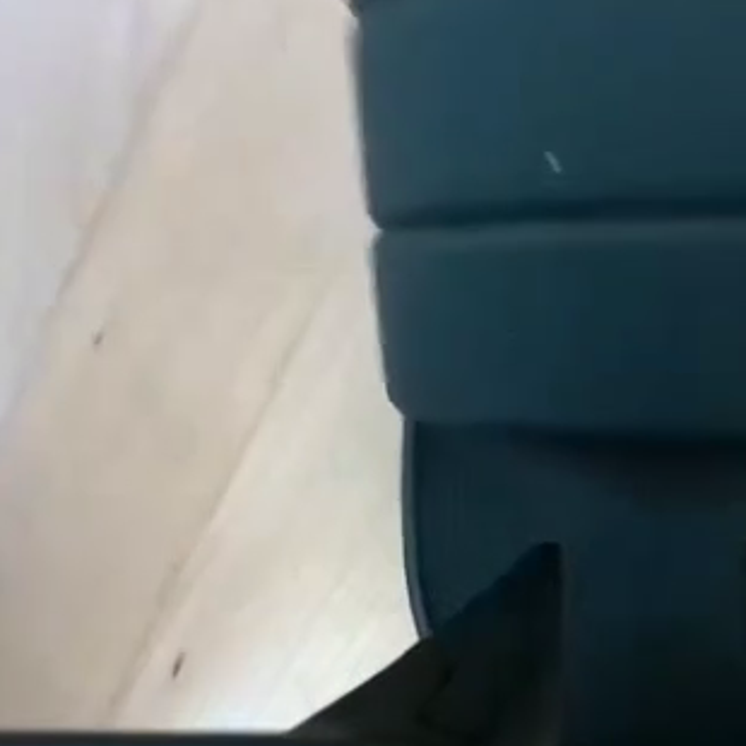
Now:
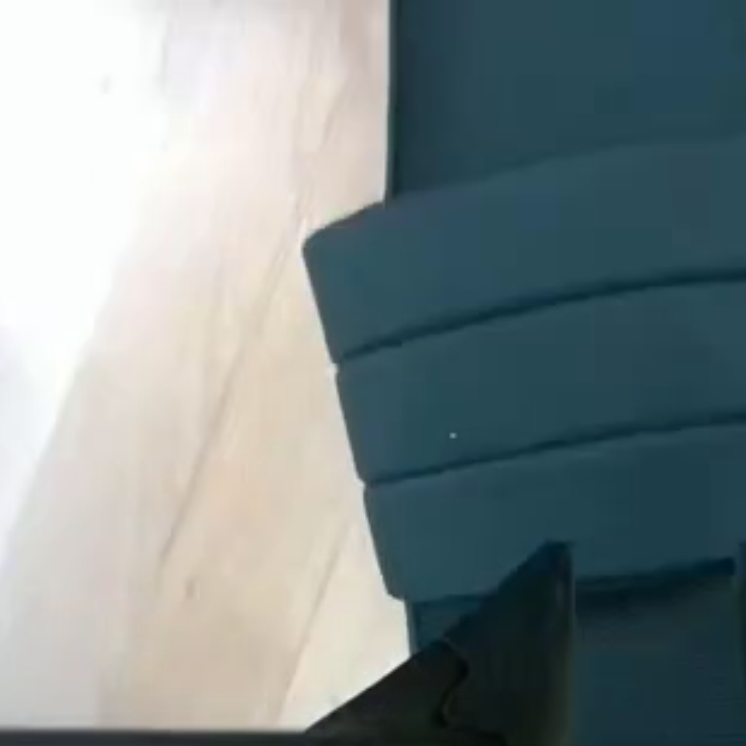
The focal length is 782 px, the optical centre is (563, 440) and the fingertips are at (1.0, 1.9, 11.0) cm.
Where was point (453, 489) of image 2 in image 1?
[512, 263]
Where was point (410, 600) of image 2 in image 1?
[413, 417]
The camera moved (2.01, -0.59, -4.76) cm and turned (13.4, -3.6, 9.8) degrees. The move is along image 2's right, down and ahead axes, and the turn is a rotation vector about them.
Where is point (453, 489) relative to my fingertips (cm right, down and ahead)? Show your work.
Same point in image 1: (512, 263)
Lens distortion: small
Corrected for the turn = (512, 263) rotated by (-13.4, 3.6, -9.8) degrees = (549, 455)
Disparity in x = 549 - 453 = 96 px
Pixels from centre = 549 - 563 = -14 px
Depth = (focal length * move right - pixels from centre * move ahead) / disparity = (782 * 2.01 - (-14) * (-4.76)) / 96 = (1571.82 - 66.64) / 96 = 1505.18 / 96 = 15.7 cm
Right of the camera = (x - centre x) * depth / focal length = (453 - 563) * 15.7 / 782 = -2.2 cm
Down from the camera = (y - centre y) * depth / focal length = (489 - 440) * 15.7 / 782 = 1.0 cm
Offset = (right, down, depth) - fingertips = (-2.2, 1.0, 15.7) - (1.0, 1.9, 11.0) = (-3.2, -0.9, 4.7) cm
Between the fingers? no
